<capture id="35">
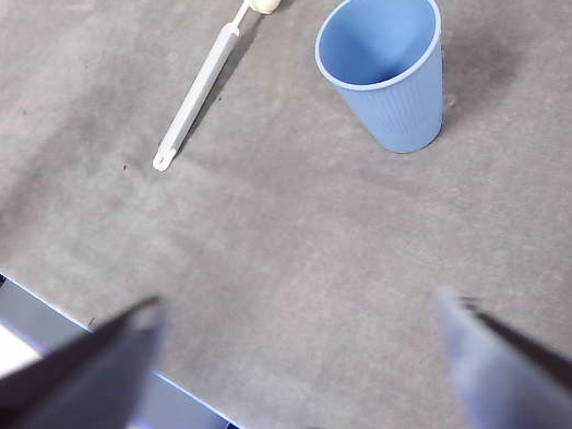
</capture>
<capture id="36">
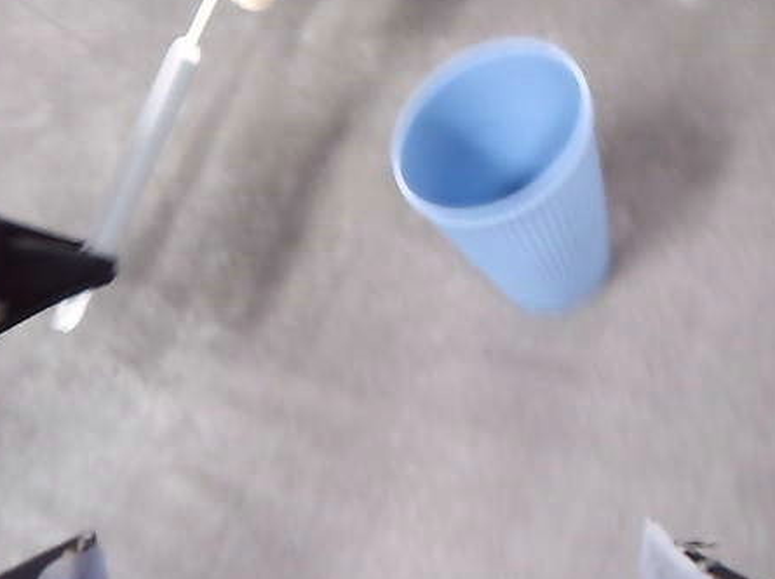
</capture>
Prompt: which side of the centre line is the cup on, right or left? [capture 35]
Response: Right.

